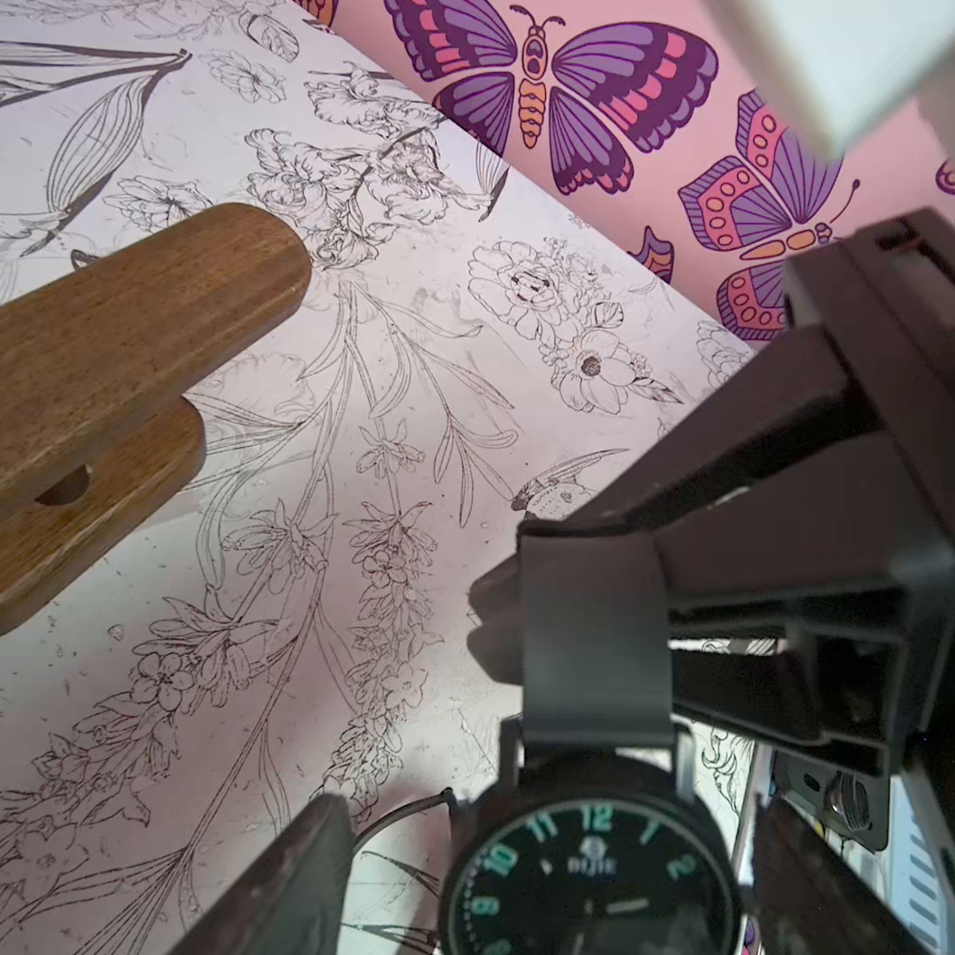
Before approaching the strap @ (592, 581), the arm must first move 5 millimeters right and 38 millimeters up.
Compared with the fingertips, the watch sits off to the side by 5 millimeters right.
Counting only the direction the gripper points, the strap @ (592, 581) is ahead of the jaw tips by 11 millimeters.
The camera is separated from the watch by 77 millimeters.
